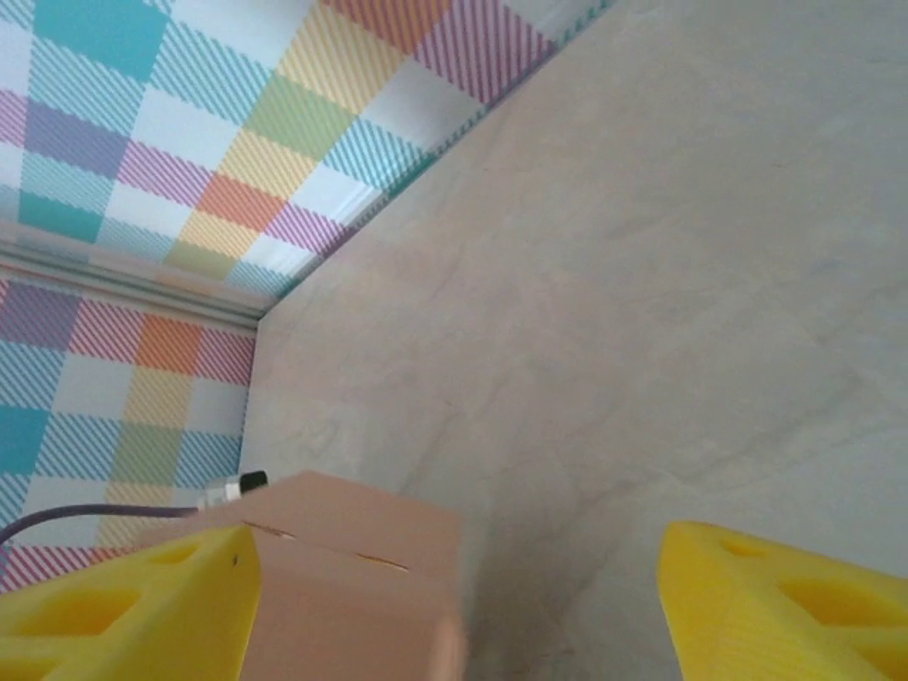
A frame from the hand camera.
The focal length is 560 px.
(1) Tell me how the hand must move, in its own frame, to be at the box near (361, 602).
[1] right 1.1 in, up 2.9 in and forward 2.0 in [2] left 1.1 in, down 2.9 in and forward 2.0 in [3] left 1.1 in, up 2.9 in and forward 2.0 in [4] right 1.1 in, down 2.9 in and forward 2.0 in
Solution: [2]
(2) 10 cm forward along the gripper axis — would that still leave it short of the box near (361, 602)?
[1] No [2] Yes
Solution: [1]
